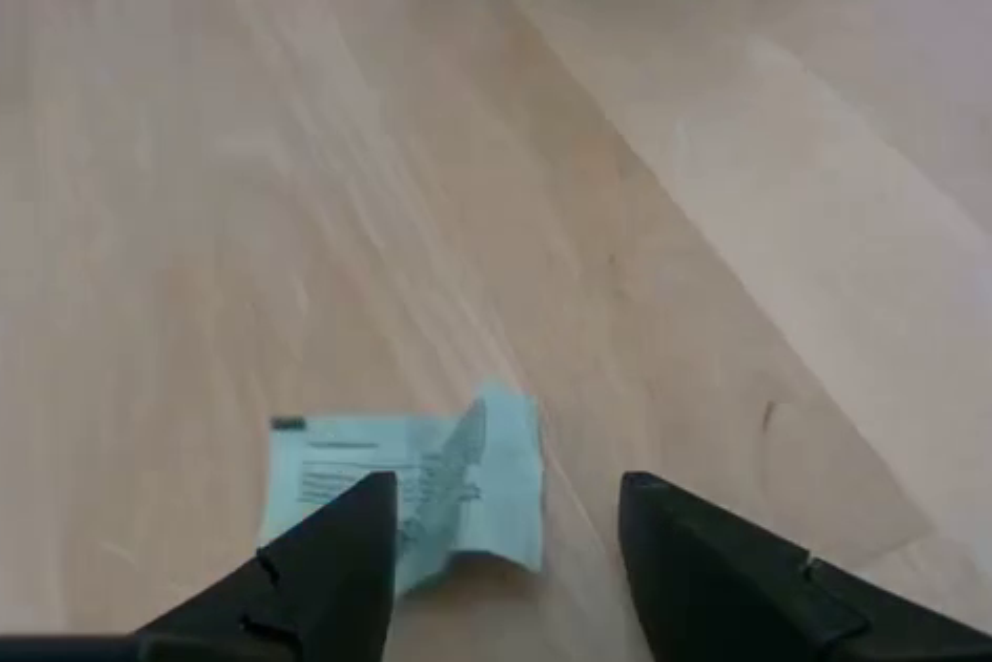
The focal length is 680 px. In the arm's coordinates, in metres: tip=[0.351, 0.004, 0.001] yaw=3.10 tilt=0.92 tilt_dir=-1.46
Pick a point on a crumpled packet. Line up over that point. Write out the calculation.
Crumpled packet: at (438, 488)
Spot straight below the gripper: (508, 502)
Gap right in the picture: about -0.012 m
Gap up in the picture: about 0.004 m
Picture right, in the arm's axes = (cos(yaw), sin(yaw)) = (cos(3.10), sin(3.10)) = (-0.999, 0.042)
Picture up, in the arm's axes = (-sin(yaw), cos(yaw)) = (-0.042, -0.999)
Move = gap right * picture right + gap up * picture up = -0.012 * (-0.999, 0.042) + 0.004 * (-0.042, -0.999) = (0.012, -0.005) m
Goal = tip + move = (0.351, 0.004) + (0.012, -0.005) = (0.363, -0.001) m
Distance to move = sqrt(0.012^2 + (-0.005)^2) = 0.013 m
Lined up to begin with (within 0.02 m)? 0.013 < 0.02, so yes
